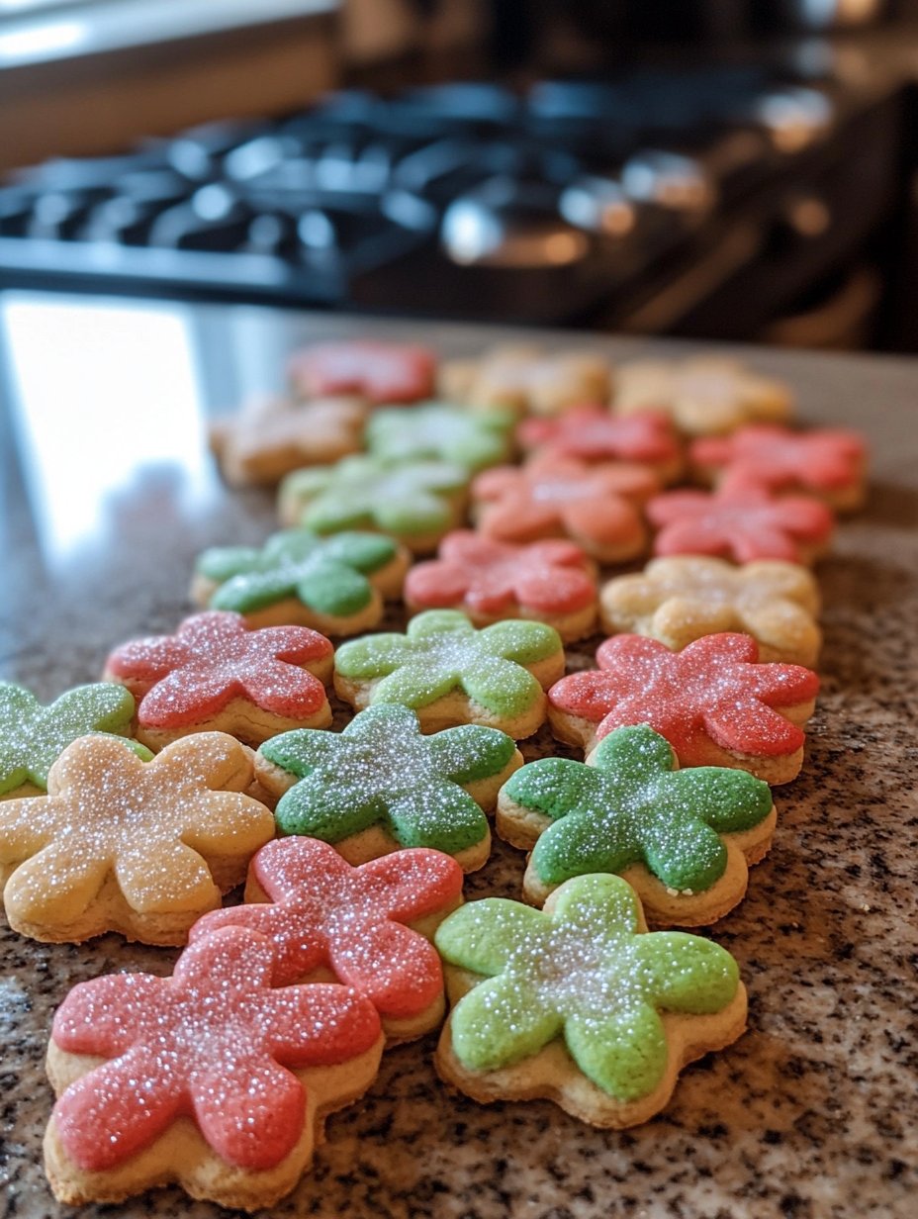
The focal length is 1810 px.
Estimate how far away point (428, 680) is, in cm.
49.0
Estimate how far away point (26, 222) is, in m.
0.84
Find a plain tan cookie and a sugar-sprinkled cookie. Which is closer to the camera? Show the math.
Plain tan cookie: at (717, 604), depth ≈ 52.3 cm
Sugar-sprinkled cookie: at (201, 1078), depth ≈ 38.8 cm
Compare the depths: 38.8 < 52.3
Answer: sugar-sprinkled cookie
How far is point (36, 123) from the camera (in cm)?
95.6
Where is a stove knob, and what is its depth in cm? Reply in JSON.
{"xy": [668, 183], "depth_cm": 84.0}
